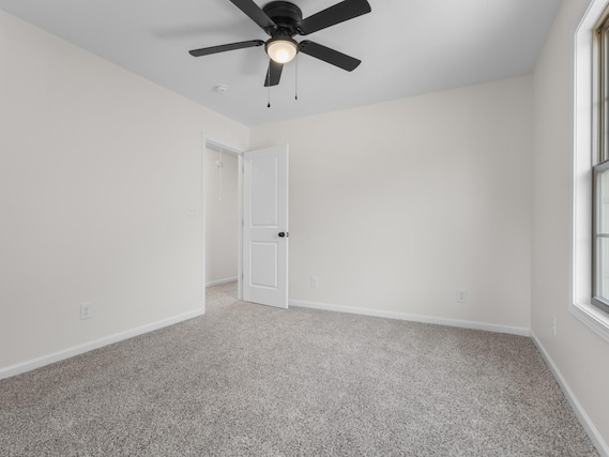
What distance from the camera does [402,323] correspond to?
3193mm

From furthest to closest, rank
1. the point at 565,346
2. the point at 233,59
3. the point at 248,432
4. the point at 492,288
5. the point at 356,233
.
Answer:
the point at 356,233 → the point at 492,288 → the point at 233,59 → the point at 565,346 → the point at 248,432

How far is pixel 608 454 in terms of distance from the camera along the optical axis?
129 cm

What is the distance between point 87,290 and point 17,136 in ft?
4.04

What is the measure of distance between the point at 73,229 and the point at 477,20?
334cm

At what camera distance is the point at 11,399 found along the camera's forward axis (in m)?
1.68

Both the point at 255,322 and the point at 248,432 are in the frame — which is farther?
the point at 255,322

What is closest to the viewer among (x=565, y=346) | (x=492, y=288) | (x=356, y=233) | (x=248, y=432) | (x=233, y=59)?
(x=248, y=432)

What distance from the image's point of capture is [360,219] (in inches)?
140

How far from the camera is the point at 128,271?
2.71 meters

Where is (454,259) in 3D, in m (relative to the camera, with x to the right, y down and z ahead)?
(1.52, 0.32, 3.12)

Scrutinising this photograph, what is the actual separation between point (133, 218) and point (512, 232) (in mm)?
3561

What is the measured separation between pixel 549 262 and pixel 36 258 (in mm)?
3688

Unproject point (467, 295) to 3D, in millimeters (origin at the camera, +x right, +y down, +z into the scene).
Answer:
(1621, 676, 3072)

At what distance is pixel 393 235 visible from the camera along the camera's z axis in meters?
3.39

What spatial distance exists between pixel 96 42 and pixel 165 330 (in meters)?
2.55

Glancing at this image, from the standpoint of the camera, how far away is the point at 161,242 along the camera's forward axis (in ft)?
9.89

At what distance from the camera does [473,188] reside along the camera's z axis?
120 inches

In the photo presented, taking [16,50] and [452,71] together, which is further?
[452,71]

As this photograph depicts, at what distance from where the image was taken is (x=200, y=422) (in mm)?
1523

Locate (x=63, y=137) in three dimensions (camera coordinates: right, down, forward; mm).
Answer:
(-1861, -701, 2235)

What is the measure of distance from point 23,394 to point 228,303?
2.31 meters

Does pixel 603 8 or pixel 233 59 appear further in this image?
pixel 233 59
